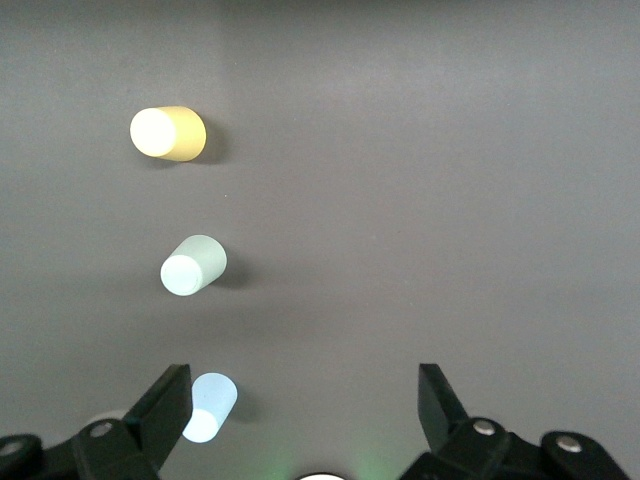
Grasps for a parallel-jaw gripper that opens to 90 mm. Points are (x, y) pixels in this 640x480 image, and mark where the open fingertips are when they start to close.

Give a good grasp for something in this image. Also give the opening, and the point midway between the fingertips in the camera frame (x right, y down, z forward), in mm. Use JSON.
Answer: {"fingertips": [[167, 166], [168, 99]], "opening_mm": 83, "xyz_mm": [-197, -137, 490]}

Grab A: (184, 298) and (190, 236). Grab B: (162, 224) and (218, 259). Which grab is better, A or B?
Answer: A

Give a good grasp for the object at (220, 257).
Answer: [[160, 254], [214, 291]]

